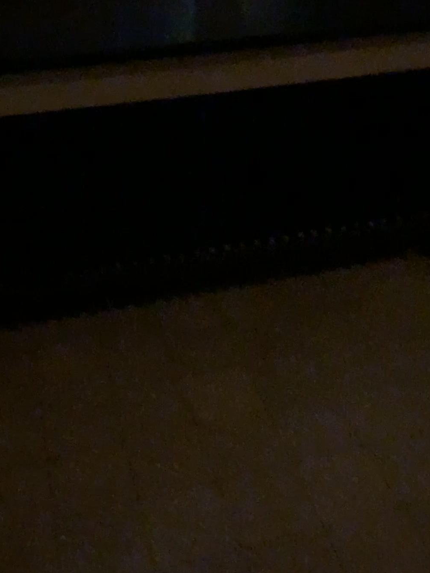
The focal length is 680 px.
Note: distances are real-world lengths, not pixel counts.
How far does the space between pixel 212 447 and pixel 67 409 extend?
1.42ft

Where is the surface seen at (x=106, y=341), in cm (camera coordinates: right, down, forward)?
(-35, 18, 216)

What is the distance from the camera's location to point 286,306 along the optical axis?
2299 mm

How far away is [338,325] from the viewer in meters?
2.20

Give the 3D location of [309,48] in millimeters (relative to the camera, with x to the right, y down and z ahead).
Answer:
(245, -617, 1794)

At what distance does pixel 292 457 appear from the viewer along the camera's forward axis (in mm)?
1747

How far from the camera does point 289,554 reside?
151cm

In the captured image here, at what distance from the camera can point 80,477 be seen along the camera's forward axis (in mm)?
1704

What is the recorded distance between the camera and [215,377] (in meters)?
2.01

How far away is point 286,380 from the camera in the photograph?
1.99 meters

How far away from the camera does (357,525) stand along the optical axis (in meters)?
1.57

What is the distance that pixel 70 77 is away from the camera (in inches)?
63.6

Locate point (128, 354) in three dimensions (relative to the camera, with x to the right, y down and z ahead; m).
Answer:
(-0.27, 0.21, 2.10)
